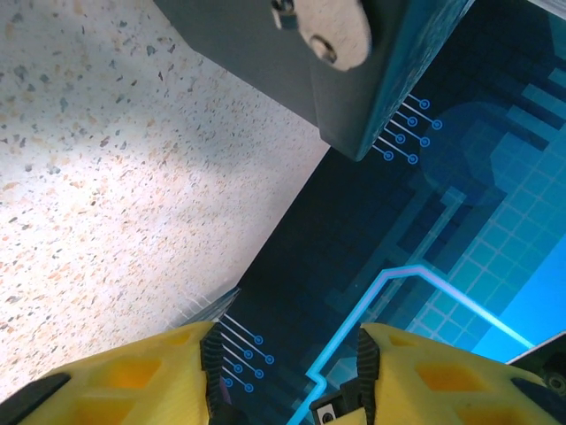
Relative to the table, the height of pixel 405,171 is 13cm.
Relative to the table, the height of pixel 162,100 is 0cm.
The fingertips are 9cm off the table.
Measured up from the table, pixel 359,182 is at 7cm.
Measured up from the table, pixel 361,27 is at 7cm.
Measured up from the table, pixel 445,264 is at 28cm.
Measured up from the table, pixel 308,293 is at 11cm.
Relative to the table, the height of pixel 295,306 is 11cm.
